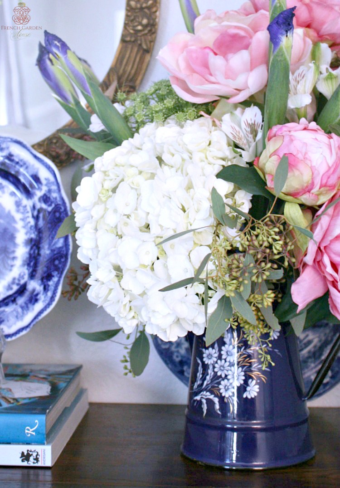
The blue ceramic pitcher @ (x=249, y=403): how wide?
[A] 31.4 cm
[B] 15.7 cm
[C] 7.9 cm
B
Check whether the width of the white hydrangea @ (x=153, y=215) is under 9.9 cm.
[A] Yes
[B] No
B
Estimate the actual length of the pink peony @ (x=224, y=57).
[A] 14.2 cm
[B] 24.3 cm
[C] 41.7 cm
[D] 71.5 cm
A
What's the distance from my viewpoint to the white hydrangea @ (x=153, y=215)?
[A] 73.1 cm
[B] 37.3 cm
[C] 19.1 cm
A
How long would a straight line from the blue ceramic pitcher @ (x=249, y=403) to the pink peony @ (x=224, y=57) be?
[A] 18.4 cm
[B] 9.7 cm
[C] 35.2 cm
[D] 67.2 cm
C
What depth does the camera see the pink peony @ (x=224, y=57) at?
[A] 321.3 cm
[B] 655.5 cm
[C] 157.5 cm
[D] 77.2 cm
D
